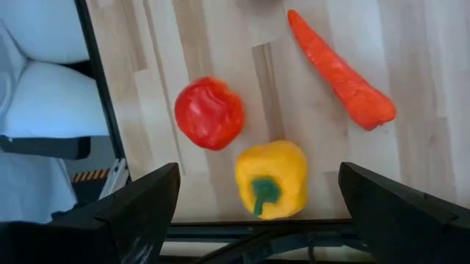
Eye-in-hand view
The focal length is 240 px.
Before I do anything, I need to know how wide the red pepper at (209, 112) is. Tell me briefly.
Answer:
The red pepper at (209, 112): about 7.7 cm.
How far apart, point to point, are the carrot at (339, 72) and the yellow pepper at (271, 178)? Tell me briefly.
Answer:
roughly 11.7 cm
